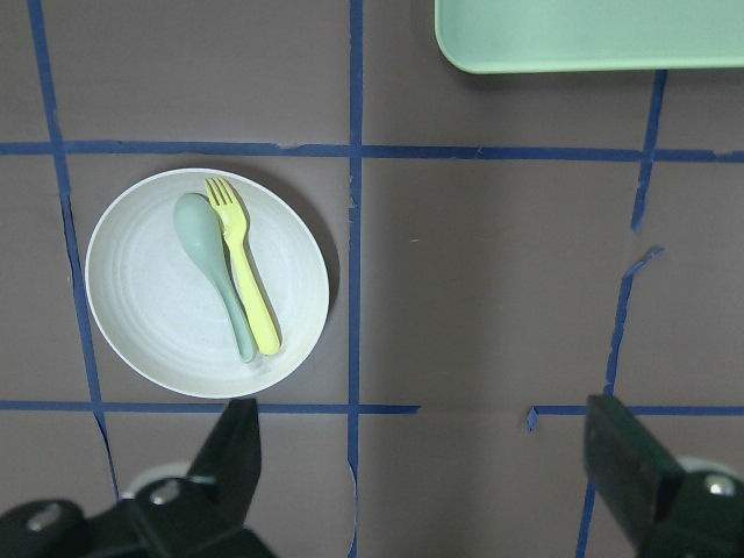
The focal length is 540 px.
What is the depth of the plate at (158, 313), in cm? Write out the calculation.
Actual size ~ 19.5 cm
Opposite edges: (86, 283), (327, 283)
Size in the image = 327 - 86 = 241 px
Depth = focal length * actual size / size in the image = 540 * 19.5 / 241 = 43.7 cm
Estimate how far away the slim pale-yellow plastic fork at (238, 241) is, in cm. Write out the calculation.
Actual size ~ 15.5 cm
Opposite edges: (218, 178), (274, 353)
Size in the image = sqrt((274 - 218)**2 + (353 - 178)**2) = 184 px
Depth = focal length * actual size / size in the image = 540 * 15.5 / 184 = 45.5 cm
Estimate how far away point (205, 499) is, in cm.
10.1
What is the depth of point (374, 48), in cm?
41.6
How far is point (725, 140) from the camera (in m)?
0.441
